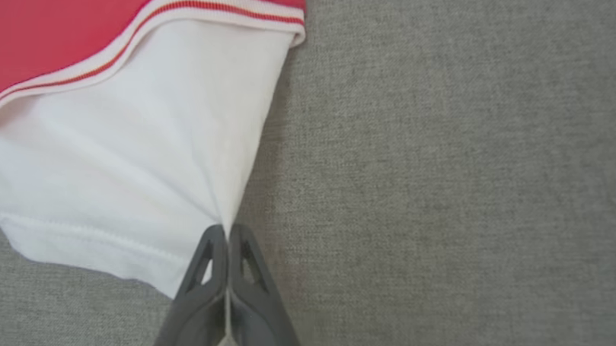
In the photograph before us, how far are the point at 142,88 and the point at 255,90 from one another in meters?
0.043

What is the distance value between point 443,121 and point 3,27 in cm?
21.8

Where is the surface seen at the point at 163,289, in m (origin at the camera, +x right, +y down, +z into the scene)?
(-0.050, 0.041, 0.121)

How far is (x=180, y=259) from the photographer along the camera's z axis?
115 millimetres

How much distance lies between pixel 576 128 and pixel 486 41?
0.039 m

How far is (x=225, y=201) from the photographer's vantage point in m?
0.111

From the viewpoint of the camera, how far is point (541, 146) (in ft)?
0.405

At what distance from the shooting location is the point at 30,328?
0.423 ft

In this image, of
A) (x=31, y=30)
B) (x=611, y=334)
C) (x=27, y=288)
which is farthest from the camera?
(x=31, y=30)

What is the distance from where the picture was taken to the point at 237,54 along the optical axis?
0.442ft

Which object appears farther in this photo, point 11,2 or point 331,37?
point 11,2

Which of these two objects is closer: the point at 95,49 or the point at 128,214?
the point at 128,214

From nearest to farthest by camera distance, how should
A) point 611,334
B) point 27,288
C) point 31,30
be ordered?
1. point 611,334
2. point 27,288
3. point 31,30

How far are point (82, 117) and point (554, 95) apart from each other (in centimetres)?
16.3

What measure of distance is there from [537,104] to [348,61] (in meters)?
0.060

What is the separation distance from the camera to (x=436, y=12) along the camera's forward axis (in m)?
0.145

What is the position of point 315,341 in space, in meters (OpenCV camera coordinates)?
(0.002, 0.052, 0.114)

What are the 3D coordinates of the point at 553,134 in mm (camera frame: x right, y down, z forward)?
(72, -11, 124)

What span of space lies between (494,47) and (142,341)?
15.7cm

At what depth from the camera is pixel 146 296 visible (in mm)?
125

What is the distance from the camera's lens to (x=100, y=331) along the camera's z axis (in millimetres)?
125

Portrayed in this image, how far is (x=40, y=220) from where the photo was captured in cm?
12.6
